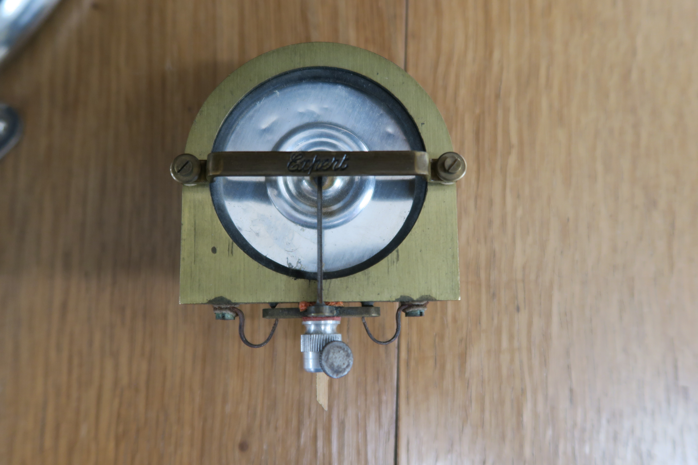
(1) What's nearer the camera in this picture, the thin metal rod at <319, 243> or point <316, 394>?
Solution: thin metal rod at <319, 243>
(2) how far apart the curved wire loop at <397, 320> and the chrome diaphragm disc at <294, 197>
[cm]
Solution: 3.8
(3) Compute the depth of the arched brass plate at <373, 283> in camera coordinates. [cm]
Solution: 13.6
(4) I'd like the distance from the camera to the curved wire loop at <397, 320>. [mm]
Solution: 149
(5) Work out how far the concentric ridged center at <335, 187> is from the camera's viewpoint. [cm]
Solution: 14.4
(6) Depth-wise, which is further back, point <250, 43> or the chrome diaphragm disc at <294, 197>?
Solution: point <250, 43>
